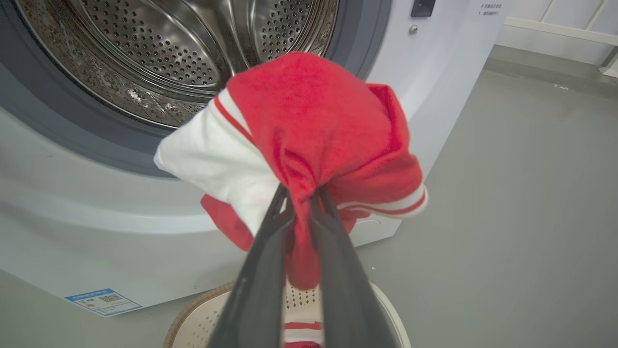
depth separation the spot at (127, 230) to the spot at (389, 277): 0.216m
depth separation the spot at (115, 121) to the spot at (117, 39): 0.211m
depth separation the spot at (60, 258) to the spot at (532, 80): 0.893m
the spot at (468, 79) observed depth: 0.277m
